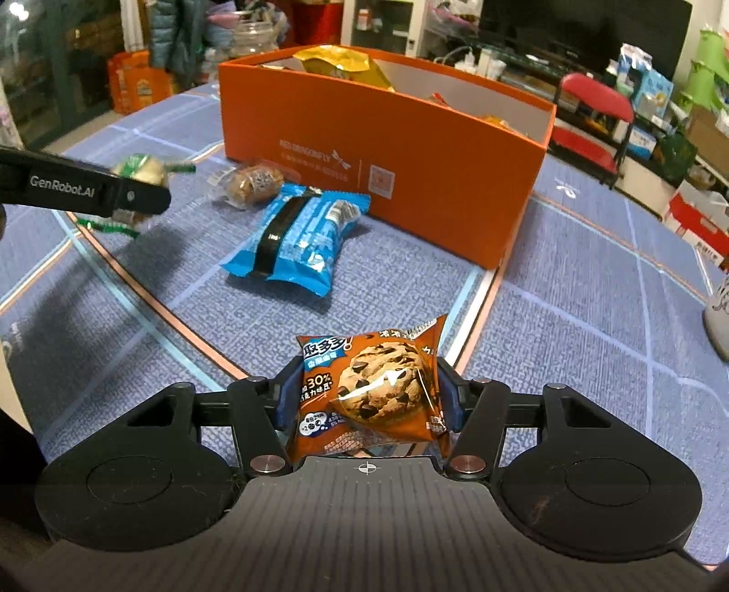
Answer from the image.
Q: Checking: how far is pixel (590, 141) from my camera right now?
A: 40.3 in.
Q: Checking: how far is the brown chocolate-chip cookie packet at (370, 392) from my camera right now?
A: 4.6 in.
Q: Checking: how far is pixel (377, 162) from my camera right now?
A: 9.1 in.
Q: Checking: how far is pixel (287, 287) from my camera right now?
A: 8.4 in.
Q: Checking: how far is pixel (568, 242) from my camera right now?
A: 11.3 in.
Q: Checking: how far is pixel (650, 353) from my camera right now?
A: 8.1 in.
